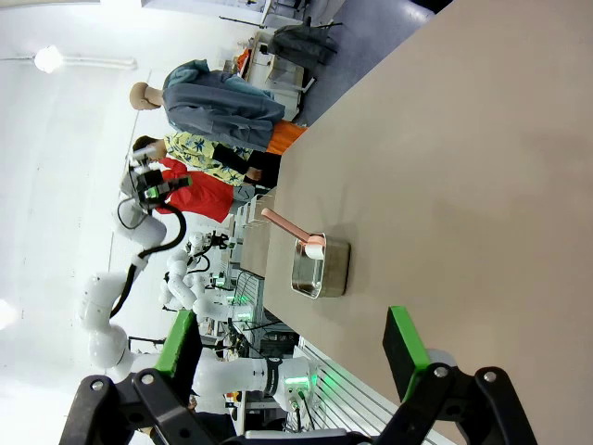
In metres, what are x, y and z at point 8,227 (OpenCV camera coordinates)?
(-4.014, -0.019, 3.442)

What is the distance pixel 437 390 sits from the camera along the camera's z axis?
90mm

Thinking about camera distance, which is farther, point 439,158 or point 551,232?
point 439,158

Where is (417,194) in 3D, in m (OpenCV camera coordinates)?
(0.171, -0.050, 0.460)

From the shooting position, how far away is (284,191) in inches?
45.49

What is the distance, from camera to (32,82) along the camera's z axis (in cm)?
350.5

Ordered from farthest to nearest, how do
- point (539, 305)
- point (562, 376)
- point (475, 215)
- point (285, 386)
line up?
point (285, 386)
point (475, 215)
point (539, 305)
point (562, 376)

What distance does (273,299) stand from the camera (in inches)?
42.32

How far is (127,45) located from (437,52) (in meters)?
4.676

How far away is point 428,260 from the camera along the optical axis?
0.415 meters

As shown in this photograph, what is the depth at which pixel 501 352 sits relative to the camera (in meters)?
0.276

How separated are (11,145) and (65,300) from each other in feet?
7.807

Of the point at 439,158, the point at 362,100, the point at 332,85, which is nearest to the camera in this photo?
the point at 439,158

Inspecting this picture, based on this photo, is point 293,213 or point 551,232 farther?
point 293,213

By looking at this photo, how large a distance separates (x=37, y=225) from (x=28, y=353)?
1.868 meters

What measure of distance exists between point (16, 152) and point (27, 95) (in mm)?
865

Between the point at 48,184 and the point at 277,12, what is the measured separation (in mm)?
3786

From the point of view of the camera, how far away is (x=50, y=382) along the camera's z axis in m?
3.571

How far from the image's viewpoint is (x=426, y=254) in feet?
1.383

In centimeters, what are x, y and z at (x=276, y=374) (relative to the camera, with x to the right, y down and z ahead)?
(-6.8, 46.9, 102.3)

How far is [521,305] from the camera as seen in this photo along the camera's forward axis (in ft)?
0.874

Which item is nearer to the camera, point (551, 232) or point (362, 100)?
point (551, 232)

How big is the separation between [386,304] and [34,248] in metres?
4.847
